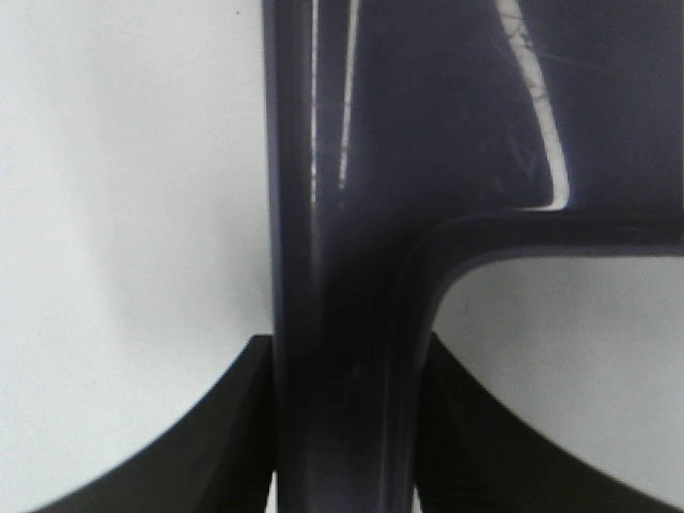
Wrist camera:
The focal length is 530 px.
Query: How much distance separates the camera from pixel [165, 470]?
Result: 6.8cm, roughly.
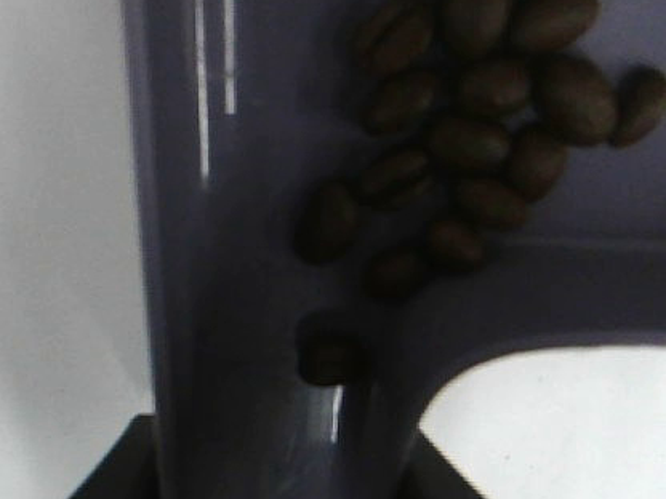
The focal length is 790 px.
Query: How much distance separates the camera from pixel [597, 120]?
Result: 11.2cm, roughly.
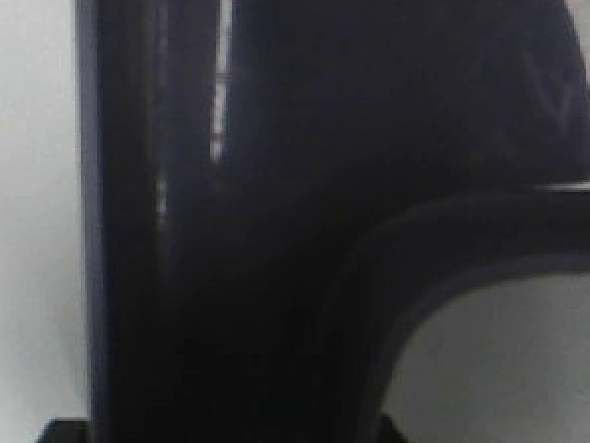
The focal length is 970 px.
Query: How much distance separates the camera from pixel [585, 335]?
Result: 13.8cm, roughly.
